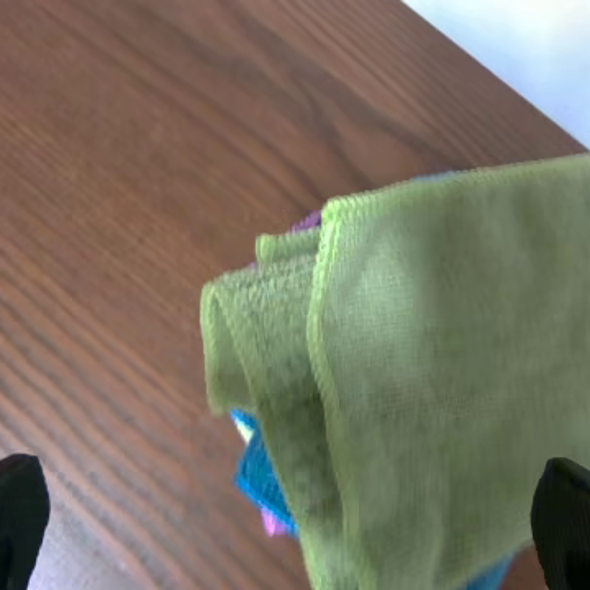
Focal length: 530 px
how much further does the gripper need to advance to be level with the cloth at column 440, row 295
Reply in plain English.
To be level with the cloth at column 440, row 295, the gripper must still advance 71 millimeters.
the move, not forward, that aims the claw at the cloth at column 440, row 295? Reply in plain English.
To line the gripper up with the cloth at column 440, row 295, it should move 46 millimeters right and 3 millimeters up.
